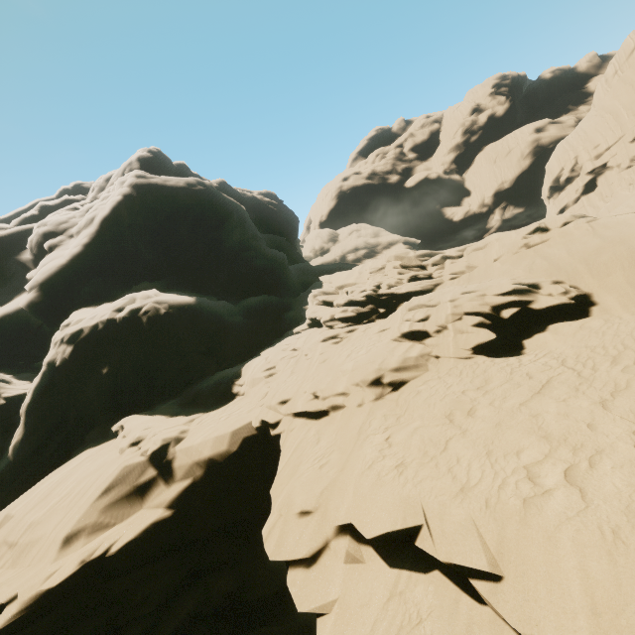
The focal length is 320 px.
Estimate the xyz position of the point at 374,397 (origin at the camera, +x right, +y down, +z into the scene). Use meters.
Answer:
(1.72, 2.41, 9.56)

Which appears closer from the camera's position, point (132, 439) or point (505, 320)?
point (505, 320)

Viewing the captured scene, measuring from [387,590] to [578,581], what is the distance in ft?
7.62

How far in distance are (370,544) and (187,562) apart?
970 cm

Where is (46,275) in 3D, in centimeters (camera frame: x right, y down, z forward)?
(-2175, -338, 2545)

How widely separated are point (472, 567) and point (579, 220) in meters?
14.5

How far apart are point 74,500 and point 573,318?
18.0 m

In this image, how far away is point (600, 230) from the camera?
11.7 m

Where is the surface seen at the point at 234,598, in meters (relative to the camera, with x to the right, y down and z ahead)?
(-2.86, 9.72, 10.97)

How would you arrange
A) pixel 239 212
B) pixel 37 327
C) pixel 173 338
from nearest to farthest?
1. pixel 173 338
2. pixel 37 327
3. pixel 239 212

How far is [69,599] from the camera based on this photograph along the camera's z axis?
9.54 m

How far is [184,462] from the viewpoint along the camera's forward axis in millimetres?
11836

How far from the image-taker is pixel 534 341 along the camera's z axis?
385 inches

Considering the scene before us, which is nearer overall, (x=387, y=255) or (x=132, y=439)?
(x=132, y=439)

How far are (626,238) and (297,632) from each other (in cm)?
1847

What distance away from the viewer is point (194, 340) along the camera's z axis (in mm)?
21234

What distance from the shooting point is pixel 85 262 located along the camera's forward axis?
27656 mm

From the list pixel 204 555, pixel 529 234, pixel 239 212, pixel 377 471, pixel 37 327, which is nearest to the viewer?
pixel 377 471

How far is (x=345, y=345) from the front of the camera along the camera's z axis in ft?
48.3

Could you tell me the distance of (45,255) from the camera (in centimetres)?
3097

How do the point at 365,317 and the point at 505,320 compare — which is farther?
the point at 365,317

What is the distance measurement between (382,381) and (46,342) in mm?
26411

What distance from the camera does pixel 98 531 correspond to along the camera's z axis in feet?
33.4
